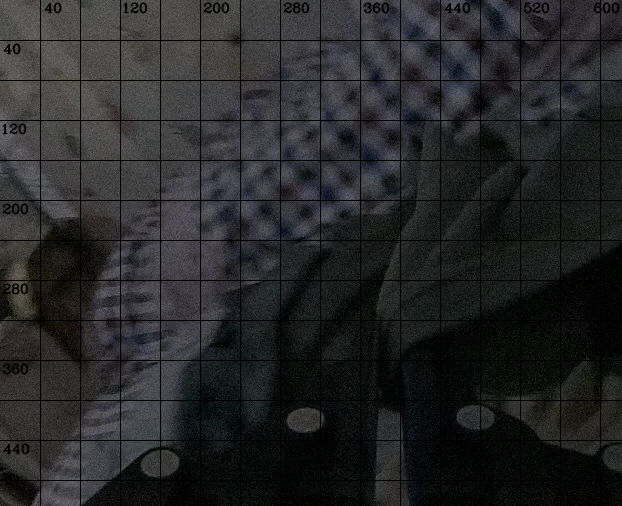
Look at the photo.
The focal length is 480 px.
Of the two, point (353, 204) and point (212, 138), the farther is point (212, 138).
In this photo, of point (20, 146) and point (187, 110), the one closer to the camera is point (187, 110).
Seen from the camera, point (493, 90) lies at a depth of 58.9 cm.
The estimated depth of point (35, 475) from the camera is 118.4 cm.
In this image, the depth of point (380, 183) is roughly 71.5 cm.
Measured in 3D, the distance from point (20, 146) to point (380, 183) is 152.9 cm.
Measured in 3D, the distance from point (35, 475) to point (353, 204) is 130.7 cm.
